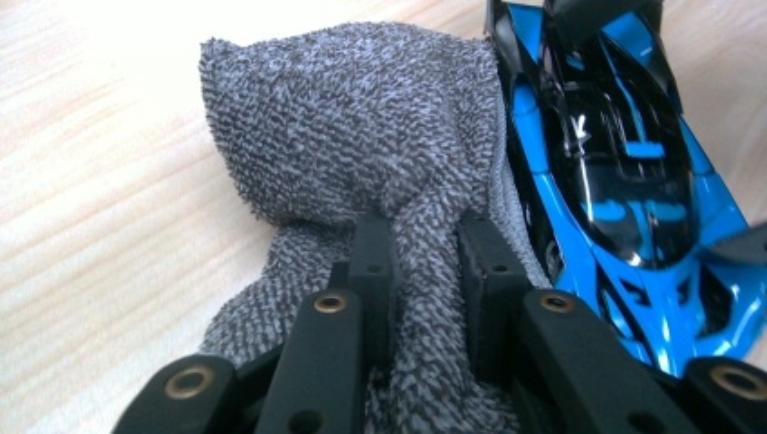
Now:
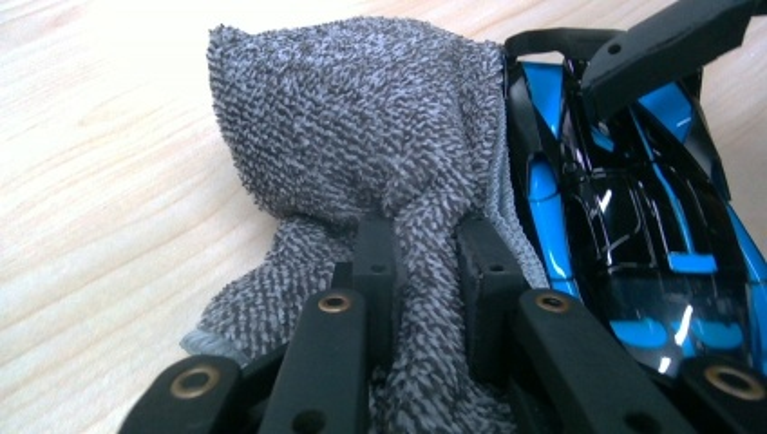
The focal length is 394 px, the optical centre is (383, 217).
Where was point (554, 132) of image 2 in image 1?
[534, 59]
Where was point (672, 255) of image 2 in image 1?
[629, 145]
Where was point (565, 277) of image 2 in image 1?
[543, 170]
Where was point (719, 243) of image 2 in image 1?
[667, 138]
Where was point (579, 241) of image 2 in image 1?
[555, 141]
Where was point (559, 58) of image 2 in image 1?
[539, 1]
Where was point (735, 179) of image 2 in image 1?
[694, 109]
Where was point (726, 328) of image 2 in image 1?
[673, 204]
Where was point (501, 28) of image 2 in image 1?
out of view
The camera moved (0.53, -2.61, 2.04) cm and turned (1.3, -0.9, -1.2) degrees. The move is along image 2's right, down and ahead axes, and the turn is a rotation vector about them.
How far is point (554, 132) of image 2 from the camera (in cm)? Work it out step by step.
In image 1: (534, 59)
Lens distortion: small
Corrected for the turn = (534, 59) rotated by (-1.3, 0.9, 1.2) degrees = (543, 72)
Shift in y = 72 - 132 = -60 px
Pixels from centre = 72 - 217 = -145 px
Depth = (focal length * move down - pixels from centre * move ahead) / shift = (394 * (-2.61) - (-145) * 2.04) / (-60) = (-1028.34 - (-295.8)) / (-60) = -732.54 / (-60) = 12.2 cm
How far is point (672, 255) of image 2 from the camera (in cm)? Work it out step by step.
In image 1: (629, 145)
Lens distortion: small
Corrected for the turn = (629, 145) rotated by (-1.3, 0.9, 1.2) degrees = (638, 159)
Shift in y = 159 - 255 = -96 px
Pixels from centre = 159 - 217 = -58 px
Depth = (focal length * move down - pixels from centre * move ahead) / shift = (394 * (-2.61) - (-58) * 2.04) / (-96) = (-1028.34 - (-118.32)) / (-96) = -910.02 / (-96) = 9.5 cm
